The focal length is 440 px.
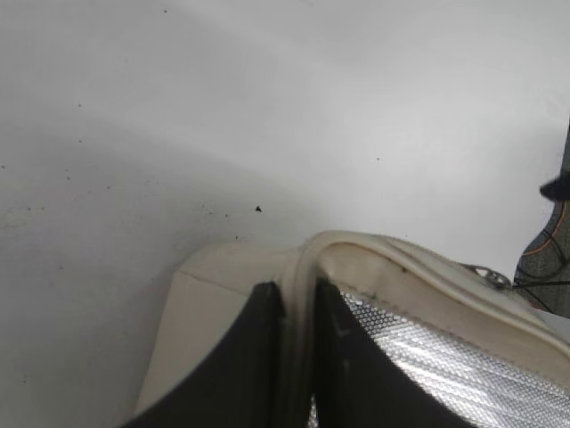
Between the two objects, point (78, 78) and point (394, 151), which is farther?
point (394, 151)

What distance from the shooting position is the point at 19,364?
213 mm

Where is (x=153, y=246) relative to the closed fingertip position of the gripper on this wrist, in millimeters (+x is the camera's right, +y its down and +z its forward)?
(-74, -10, 119)

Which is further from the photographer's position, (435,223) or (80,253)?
(435,223)

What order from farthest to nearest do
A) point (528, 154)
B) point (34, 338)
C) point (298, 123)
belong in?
point (528, 154) > point (298, 123) > point (34, 338)

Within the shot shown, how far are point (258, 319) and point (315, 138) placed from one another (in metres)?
0.195

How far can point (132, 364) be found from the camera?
0.229 m

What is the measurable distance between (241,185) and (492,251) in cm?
19.1

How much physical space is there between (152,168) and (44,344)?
0.102 metres

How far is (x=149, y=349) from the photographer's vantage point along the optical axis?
23.3 cm

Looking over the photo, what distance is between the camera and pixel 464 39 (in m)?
0.326

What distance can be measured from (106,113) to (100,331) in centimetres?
11.4

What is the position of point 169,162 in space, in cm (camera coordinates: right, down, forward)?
(-6.5, -2.1, 24.6)

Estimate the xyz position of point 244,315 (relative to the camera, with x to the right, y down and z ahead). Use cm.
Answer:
(-0.9, 2.6, 9.8)

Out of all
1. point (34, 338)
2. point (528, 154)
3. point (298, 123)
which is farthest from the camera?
point (528, 154)

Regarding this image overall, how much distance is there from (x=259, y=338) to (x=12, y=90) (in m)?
0.209

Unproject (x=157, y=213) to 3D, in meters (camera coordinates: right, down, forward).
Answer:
(-0.070, 0.008, 0.241)

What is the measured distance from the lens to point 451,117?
1.032 ft

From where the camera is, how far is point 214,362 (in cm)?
8.0

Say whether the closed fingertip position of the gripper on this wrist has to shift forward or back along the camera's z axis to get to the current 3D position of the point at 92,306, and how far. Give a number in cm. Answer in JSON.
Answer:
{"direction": "forward", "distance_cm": 10.6}

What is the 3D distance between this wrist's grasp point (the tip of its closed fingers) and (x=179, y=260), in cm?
13.7

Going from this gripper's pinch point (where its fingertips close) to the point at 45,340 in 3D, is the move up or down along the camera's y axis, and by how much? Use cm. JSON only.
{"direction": "down", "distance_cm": 3.4}

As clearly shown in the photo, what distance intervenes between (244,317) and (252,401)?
0.028m

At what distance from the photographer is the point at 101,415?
0.222 m

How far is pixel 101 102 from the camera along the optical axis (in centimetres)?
23.8

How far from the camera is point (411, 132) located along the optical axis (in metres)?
0.302

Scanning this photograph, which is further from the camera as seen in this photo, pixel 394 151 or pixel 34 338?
pixel 394 151
